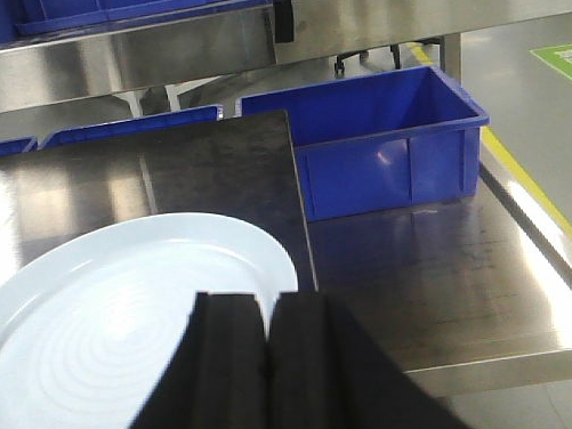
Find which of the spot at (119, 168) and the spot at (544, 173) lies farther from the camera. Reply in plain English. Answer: The spot at (544, 173) is the farther one.
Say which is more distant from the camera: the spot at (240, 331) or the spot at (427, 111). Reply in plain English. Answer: The spot at (427, 111) is the more distant one.
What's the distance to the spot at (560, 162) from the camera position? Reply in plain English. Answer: Somewhere near 1.820 metres.
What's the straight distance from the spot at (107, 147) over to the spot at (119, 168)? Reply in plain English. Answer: Approximately 0.054 metres.
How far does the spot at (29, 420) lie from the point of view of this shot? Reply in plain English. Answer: 0.274 metres, roughly.
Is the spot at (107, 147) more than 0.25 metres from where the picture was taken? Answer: yes
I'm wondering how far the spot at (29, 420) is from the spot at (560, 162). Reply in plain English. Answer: I get 1.842 metres.
